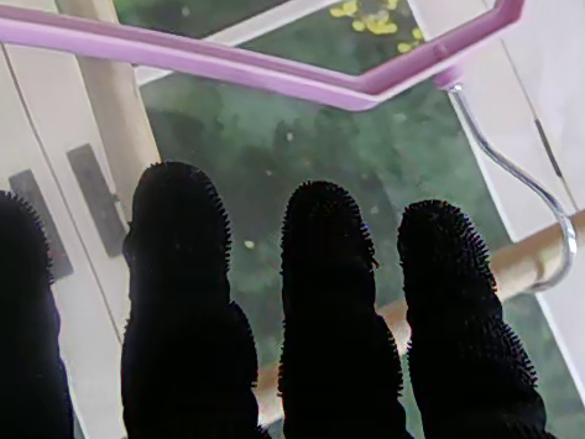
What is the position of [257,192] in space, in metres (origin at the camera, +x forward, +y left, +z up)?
(0.449, 0.021, 0.019)

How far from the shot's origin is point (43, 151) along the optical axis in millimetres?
466

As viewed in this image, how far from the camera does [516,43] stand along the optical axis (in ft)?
1.38

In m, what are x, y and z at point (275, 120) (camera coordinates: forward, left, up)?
(0.445, 0.010, 0.065)

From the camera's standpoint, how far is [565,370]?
46.3cm

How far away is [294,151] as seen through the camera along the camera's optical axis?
0.44 m

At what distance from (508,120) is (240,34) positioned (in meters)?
0.18

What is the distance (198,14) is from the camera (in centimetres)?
44.5

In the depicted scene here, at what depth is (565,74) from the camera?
0.42 metres

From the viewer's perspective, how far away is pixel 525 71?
1.382 ft

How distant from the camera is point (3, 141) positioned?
0.47m

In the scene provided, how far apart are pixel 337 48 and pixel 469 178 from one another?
122 millimetres

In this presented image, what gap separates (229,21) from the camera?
17.45 inches

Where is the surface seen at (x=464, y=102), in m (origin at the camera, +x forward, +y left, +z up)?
(0.427, -0.113, 0.077)
